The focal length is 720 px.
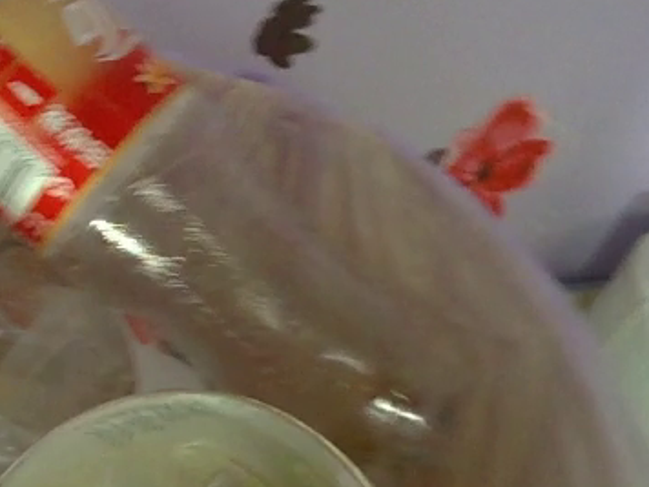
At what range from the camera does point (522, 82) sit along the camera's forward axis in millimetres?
428

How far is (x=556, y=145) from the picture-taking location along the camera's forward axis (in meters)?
0.474

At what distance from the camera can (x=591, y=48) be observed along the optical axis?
0.418 m

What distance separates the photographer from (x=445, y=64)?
16.10 inches

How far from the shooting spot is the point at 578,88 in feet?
1.444

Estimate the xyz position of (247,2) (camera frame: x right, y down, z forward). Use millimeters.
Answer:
(-39, -118, 355)

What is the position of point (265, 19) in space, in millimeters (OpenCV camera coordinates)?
(-30, -112, 364)

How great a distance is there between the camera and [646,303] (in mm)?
463

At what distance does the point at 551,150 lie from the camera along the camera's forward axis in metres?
0.476

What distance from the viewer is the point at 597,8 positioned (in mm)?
398

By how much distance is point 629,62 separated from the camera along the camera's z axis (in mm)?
431

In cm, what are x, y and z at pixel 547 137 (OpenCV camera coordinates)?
(13.8, -6.5, 46.7)
